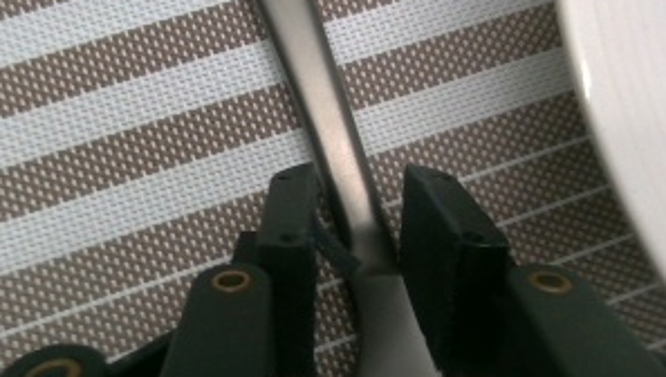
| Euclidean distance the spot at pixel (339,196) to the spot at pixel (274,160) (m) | 0.020 |
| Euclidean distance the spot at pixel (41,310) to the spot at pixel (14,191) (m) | 0.027 |
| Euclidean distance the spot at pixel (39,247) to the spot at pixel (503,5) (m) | 0.124 |
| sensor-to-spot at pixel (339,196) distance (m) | 0.102 |
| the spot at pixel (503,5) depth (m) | 0.124 |
